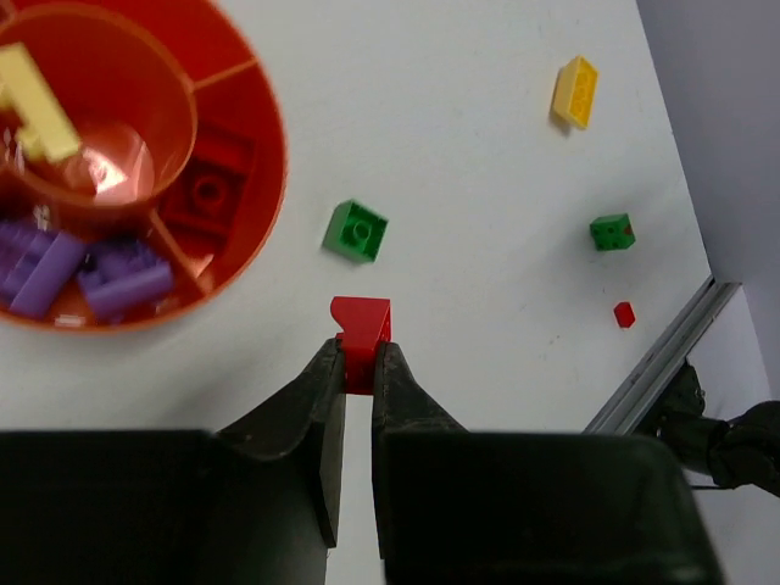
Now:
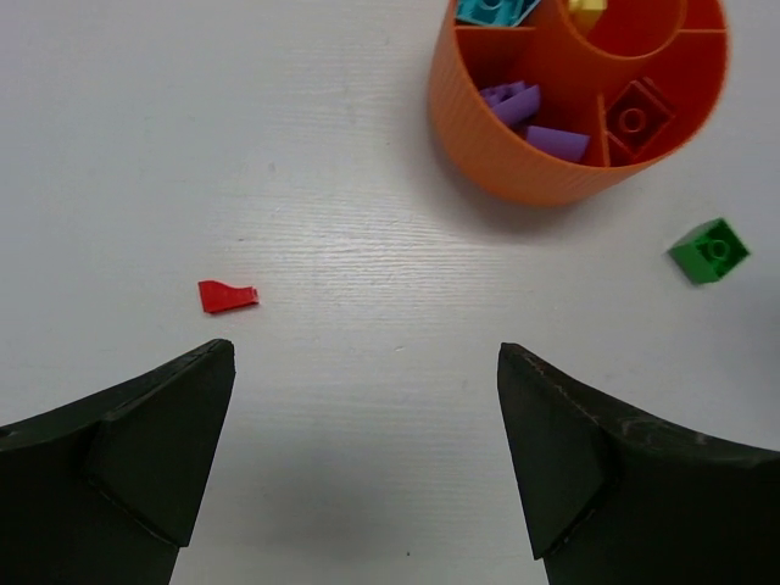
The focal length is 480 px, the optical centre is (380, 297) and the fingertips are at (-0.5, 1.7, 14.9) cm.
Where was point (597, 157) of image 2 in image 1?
[191, 284]
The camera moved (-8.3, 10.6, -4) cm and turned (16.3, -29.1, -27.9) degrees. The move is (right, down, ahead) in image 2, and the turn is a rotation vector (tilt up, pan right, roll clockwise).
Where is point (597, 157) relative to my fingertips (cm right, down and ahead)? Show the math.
Same point in image 1: (191, 284)
Lens distortion: small
Without the rotation = (191, 284) rotated by (-16.3, 29.1, 27.9) degrees = (429, 391)
Shift in y = 391 − 157 = 234 px
Pixels from centre = 391 − 297 = 94 px
Depth = (focal length × move down − pixels from centre × move ahead) ÷ shift = (480 × 10.6 − 94 × (-4)) ÷ 234 = (5088 − (-376)) ÷ 234 = 5464 ÷ 234 = 23.4 cm
Right of the camera = (x − centre x) × depth ÷ focal length = (597 − 380) × 23.4 ÷ 480 = 10.6 cm
Down from the camera = (y − centre y) × depth ÷ focal length = (157 − 297) × 23.4 ÷ 480 = -6.8 cm
Offset = (right, down, depth) − fingertips = (10.6, -6.8, 23.4) − (-0.5, 1.7, 14.9) = (11.1, -8.5, 8.5) cm
Would the fingertips close on that exact spot? no
